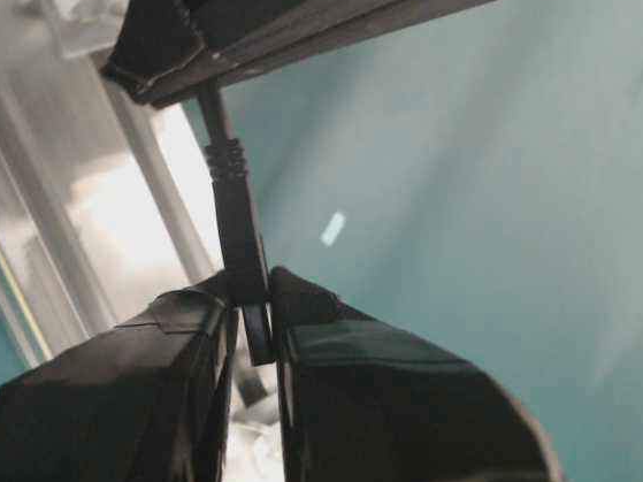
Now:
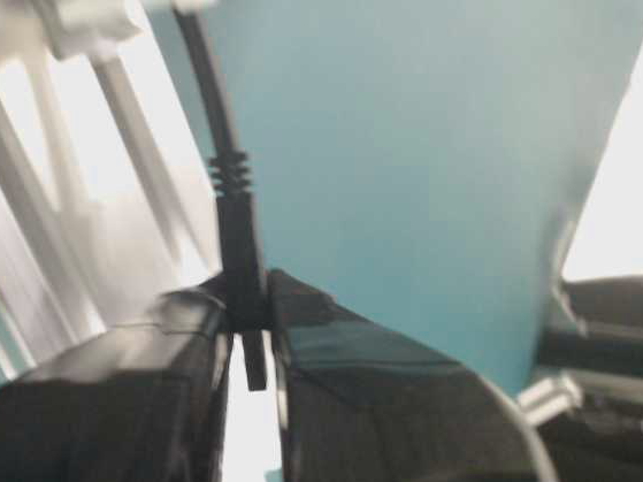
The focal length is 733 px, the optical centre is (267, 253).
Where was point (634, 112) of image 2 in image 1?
out of view
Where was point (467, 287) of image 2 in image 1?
out of view
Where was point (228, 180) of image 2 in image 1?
moved
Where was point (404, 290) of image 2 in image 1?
out of view
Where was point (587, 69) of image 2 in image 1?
out of view
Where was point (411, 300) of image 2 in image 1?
out of view
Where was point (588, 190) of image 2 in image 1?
out of view
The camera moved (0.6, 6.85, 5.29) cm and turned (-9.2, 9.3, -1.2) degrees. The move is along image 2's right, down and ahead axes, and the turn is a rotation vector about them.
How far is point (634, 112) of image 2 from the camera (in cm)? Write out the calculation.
Same point in image 1: out of view, so can't triangulate
Depth: about 38.5 cm
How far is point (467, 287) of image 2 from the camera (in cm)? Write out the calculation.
Same point in image 1: out of view, so can't triangulate
Depth: about 29.5 cm
